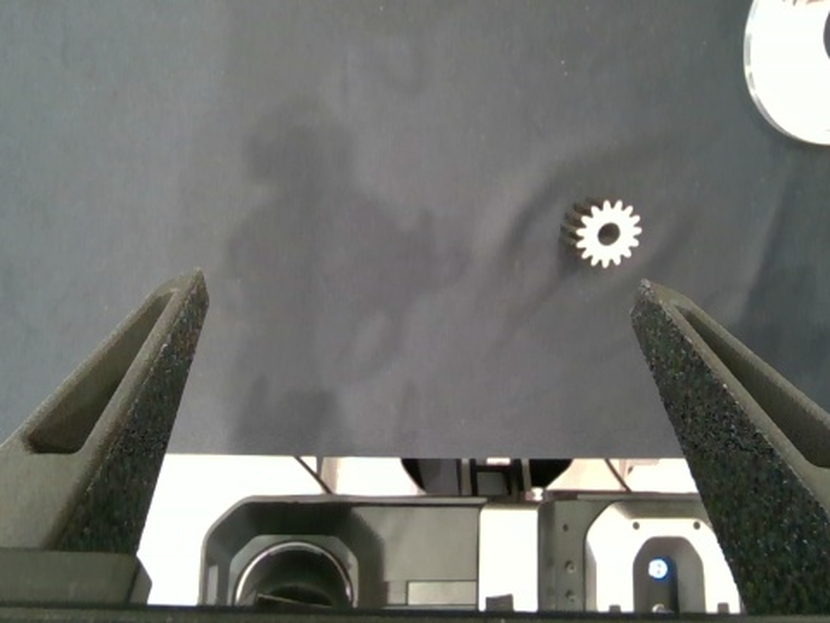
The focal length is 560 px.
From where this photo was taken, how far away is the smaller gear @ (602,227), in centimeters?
35.7 cm.
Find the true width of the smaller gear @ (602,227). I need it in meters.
0.044 m.
